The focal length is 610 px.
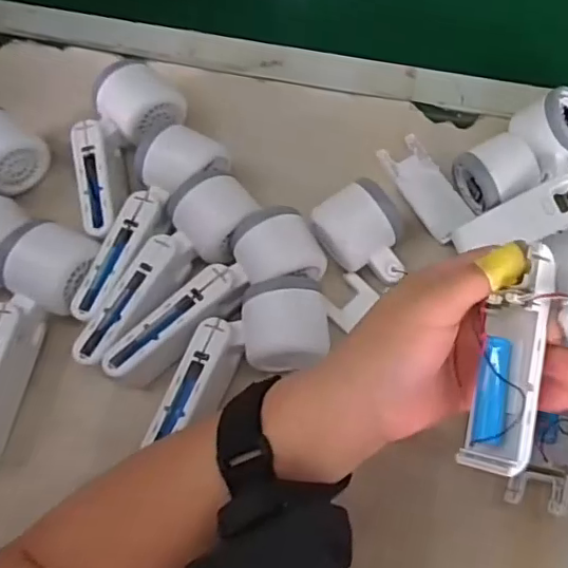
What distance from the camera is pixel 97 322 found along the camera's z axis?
46.4cm

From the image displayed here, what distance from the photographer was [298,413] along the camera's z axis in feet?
0.986

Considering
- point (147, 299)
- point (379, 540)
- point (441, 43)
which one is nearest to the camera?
point (379, 540)

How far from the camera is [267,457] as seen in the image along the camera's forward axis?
0.973 feet

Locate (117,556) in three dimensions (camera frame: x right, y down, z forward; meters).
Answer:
(-0.072, 0.128, 0.325)

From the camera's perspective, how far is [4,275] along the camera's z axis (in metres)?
0.478

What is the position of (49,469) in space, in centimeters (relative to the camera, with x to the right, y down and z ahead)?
(-15.1, 12.3, 47.5)

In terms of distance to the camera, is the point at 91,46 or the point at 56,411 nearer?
the point at 56,411

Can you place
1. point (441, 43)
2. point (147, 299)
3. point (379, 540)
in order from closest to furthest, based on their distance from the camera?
point (379, 540), point (147, 299), point (441, 43)

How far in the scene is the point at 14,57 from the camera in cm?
59.7

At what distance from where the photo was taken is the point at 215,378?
1.469ft

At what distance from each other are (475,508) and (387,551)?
6.4 centimetres

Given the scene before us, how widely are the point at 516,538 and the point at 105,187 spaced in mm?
392

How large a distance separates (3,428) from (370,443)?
288 millimetres

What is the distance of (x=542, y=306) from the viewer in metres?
0.265

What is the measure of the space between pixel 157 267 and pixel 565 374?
0.304 meters

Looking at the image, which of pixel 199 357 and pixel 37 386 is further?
pixel 37 386

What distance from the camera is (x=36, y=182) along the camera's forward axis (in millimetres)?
551

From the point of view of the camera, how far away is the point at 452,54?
23.00 inches

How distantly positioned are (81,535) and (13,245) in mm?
225

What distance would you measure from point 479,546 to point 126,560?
0.215 meters

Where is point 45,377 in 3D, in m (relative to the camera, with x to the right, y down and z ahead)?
(-0.160, 0.064, 0.492)
